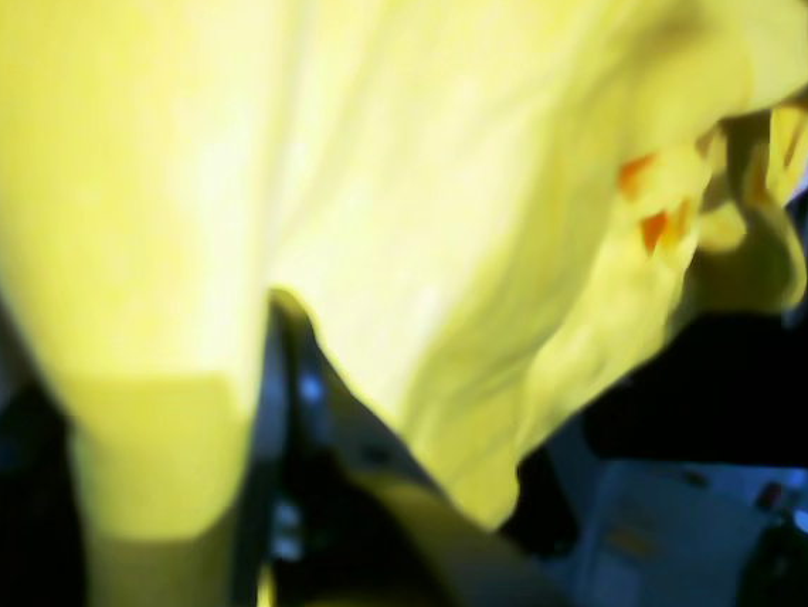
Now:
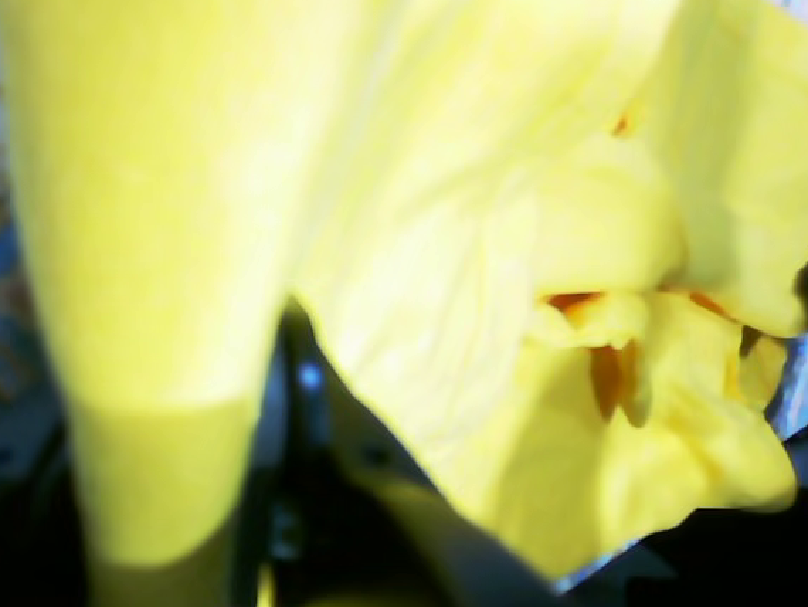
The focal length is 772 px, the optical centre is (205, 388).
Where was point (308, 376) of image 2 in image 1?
on the gripper
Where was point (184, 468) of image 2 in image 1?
moved
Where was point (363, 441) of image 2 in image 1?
on the gripper
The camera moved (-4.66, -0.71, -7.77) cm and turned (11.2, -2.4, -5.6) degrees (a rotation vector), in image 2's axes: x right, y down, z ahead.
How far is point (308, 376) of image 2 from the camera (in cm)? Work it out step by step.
Same point in image 1: it moves with the camera, so can't triangulate
Depth ≈ 10.2 cm
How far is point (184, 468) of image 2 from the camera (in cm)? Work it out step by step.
Same point in image 1: it moved, so can't triangulate
Depth ≈ 9.0 cm
